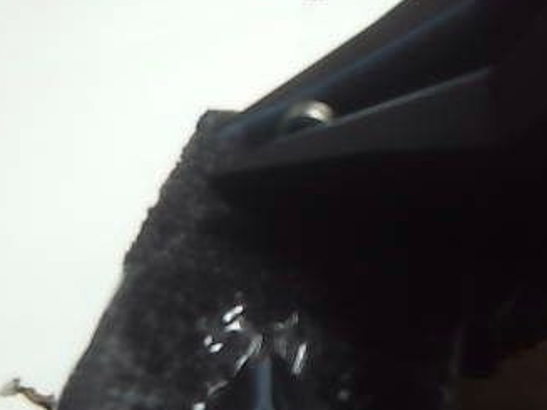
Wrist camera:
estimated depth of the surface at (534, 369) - 17.1 cm
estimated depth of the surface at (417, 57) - 12.2 cm
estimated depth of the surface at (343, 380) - 12.2 cm
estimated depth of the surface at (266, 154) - 12.9 cm
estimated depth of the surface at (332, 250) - 13.3 cm
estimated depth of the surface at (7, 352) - 17.3 cm
